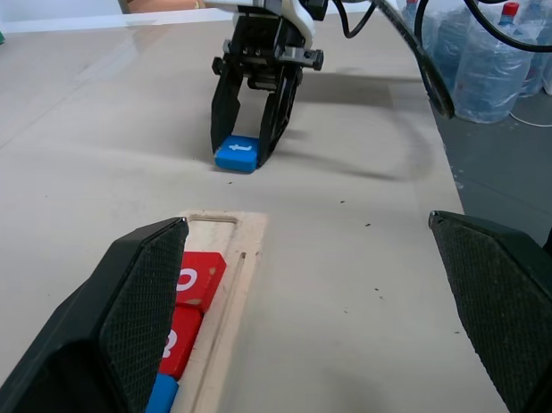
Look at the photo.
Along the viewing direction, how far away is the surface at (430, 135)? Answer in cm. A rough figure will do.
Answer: 28 centimeters
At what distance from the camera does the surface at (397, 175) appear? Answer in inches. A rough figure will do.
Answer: 10 inches
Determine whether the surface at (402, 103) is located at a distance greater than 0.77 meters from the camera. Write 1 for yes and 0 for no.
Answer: 0
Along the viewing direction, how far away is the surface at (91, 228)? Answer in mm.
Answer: 231 millimeters
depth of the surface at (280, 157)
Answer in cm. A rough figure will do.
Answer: 28 centimeters
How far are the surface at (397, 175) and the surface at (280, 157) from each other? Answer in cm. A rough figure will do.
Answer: 9 centimeters
